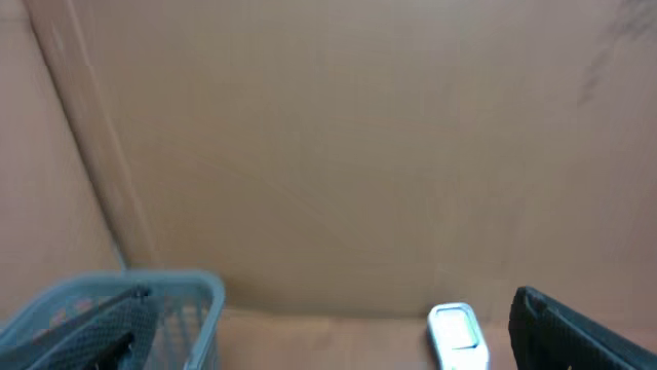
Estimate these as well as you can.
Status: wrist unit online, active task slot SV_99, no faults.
The point at column 605, row 235 — depth? (in centimetres) Roughly is fine. Tell me briefly.
=> About 65 centimetres from the camera.
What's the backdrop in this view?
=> It's a plain brown, cardboard-like panel with some dark smudges at the upper right.
Distance from camera: which is greater, the basket at column 181, row 307 or the point at column 588, row 246? Answer in a sentence.
=> The point at column 588, row 246 is farther.
Quick sanity check: the point at column 455, row 334 more than 41 centimetres out from the camera? Reply YES or NO.
=> YES.
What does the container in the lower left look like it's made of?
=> It looks like grey-blue plastic with an open mesh side.
Which is farther away in this picture, the point at column 579, row 335 or the point at column 241, row 248? Tell me briefly.
=> The point at column 241, row 248, I'd say.
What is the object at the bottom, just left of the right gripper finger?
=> It's a small white device-like object with rounded corners and a pale greenish panel near its top.
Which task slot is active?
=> The active task slot is SV_99.
